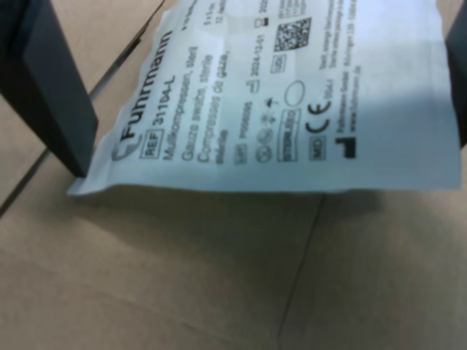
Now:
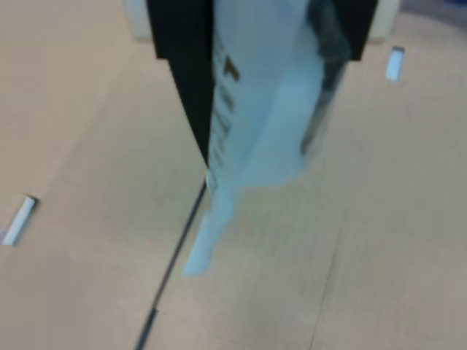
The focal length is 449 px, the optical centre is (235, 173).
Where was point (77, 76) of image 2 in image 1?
out of view
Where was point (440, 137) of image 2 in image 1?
out of view
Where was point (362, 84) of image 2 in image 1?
out of view
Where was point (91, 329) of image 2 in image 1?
out of view
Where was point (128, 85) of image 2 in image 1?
out of view
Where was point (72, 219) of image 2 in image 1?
out of view
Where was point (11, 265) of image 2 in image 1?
out of view
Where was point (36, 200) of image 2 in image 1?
out of view
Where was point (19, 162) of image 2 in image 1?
out of view
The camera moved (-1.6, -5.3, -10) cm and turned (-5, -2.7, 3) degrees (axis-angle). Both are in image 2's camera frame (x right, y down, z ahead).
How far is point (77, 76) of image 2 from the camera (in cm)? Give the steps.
Match in image 1: out of view, so can't triangulate
Depth by eye ≈ 27.9 cm
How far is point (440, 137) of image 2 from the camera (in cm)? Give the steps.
Match in image 1: out of view, so can't triangulate
Depth by eye ≈ 25.6 cm
